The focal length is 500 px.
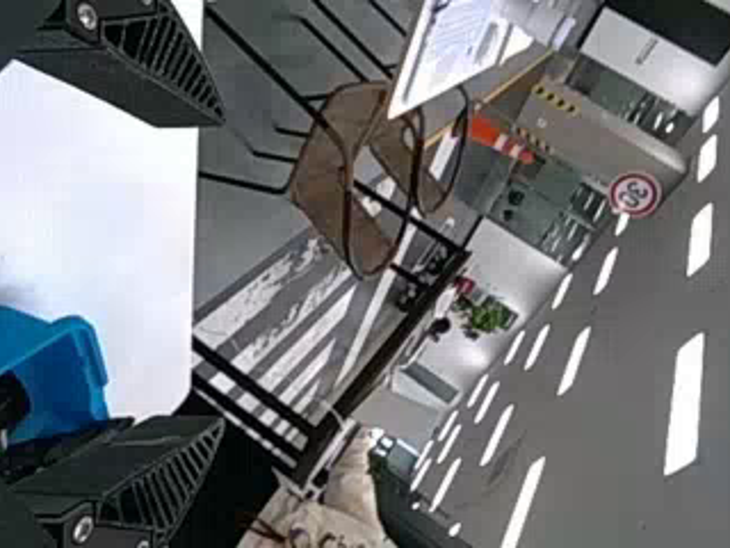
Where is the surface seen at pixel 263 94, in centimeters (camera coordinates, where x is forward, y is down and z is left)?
(189.5, -67.7, 37.9)

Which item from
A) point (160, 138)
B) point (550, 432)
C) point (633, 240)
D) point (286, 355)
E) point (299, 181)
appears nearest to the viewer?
point (160, 138)

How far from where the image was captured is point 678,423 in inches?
129.61

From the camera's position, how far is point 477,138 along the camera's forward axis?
185.05 inches

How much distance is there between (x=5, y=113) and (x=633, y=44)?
9.91 m

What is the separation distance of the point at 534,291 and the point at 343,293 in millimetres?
6248

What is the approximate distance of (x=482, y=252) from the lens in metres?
10.18

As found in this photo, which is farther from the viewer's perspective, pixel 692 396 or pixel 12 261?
pixel 692 396

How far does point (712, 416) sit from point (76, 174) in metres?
3.77

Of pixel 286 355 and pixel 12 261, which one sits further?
pixel 286 355

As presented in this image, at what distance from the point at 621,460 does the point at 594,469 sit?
14.58 inches

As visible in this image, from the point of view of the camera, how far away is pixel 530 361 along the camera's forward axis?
8.27m

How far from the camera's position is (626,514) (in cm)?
335.4

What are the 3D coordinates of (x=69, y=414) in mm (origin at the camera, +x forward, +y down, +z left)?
(532, 144, 301)

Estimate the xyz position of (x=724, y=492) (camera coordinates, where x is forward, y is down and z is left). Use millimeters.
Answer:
(2557, 1216, -1995)

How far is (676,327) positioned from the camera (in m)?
4.27

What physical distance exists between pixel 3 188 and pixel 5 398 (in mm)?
156

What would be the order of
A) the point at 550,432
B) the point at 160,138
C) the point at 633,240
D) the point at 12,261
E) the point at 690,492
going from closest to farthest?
the point at 12,261
the point at 160,138
the point at 690,492
the point at 550,432
the point at 633,240

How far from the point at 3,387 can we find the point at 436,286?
1706mm

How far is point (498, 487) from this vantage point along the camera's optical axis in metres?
5.79

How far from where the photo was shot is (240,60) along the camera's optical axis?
167.3 cm

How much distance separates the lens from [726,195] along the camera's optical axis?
193.32 inches

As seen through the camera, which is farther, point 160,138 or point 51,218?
point 160,138
